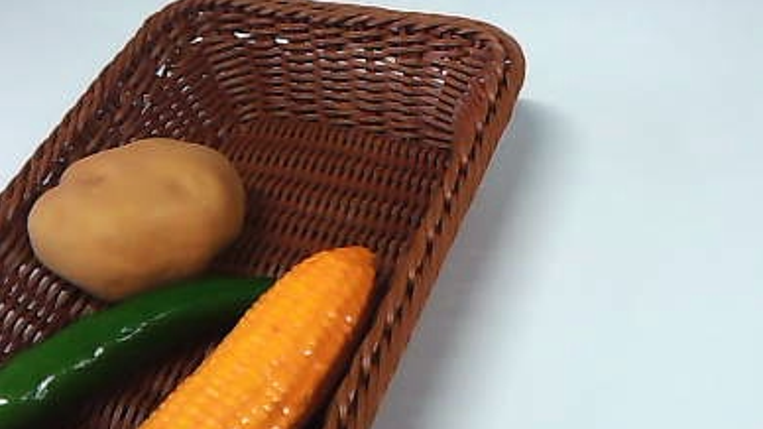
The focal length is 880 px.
[request] What width must the gripper clear to close on the potato in millimeters? No need to be exact.
[reply] 61 millimeters
[request] Could you tell me how long the potato is in the real world in millimeters? No need to be exact.
[reply] 90 millimeters
[request] Please tell me the depth of the potato as seen from the camera. Measure in millimeters. No need to be exact.
[reply] 358 millimeters
[request] Range to the bench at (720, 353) in millimeters? No need to be exact.
[reply] 378 millimeters
